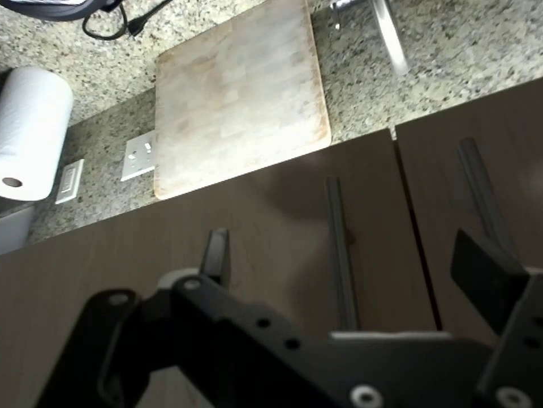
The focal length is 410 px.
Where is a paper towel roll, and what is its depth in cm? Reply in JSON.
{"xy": [13, 171], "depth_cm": 90.4}
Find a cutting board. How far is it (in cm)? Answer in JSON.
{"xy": [242, 119], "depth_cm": 80.2}
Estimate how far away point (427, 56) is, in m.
0.720
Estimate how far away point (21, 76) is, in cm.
100.3
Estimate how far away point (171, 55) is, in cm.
97.0
